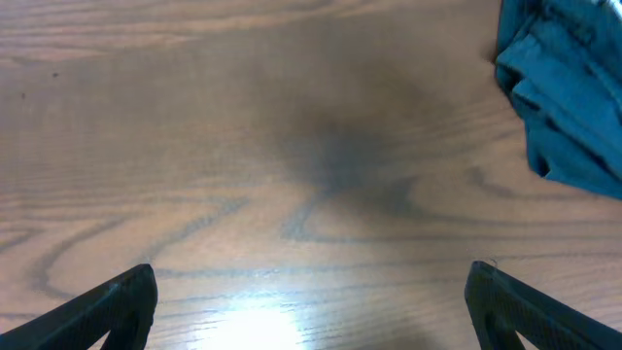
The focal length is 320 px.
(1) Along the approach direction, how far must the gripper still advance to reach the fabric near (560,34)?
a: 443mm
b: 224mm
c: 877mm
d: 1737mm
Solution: b
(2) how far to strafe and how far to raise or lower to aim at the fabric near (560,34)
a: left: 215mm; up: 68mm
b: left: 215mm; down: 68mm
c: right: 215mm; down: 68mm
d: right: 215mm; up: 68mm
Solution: d
